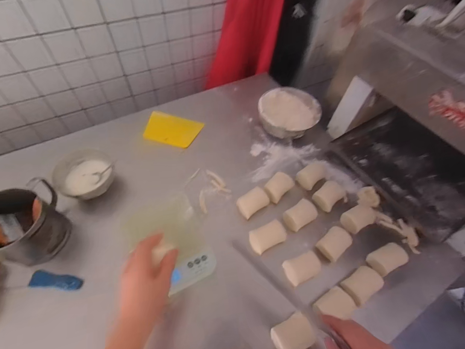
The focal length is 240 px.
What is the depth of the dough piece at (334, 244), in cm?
53.1
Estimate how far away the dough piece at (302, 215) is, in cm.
56.5
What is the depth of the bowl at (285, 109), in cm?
72.7
